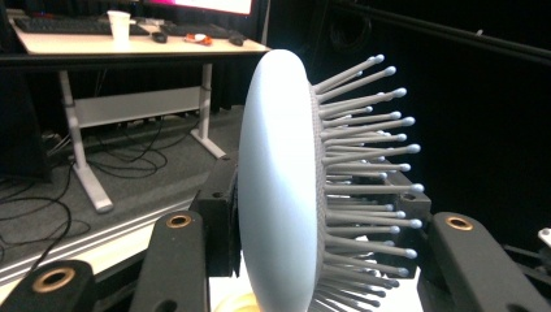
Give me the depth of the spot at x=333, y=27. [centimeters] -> around 135.5 cm
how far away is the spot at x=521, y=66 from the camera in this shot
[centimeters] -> around 91.7 cm
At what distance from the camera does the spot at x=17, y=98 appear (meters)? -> around 1.029 m
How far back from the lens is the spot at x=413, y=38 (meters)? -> around 1.131 m
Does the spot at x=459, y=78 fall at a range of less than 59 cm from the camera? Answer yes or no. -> no
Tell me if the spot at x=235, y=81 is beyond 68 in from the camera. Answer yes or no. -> yes
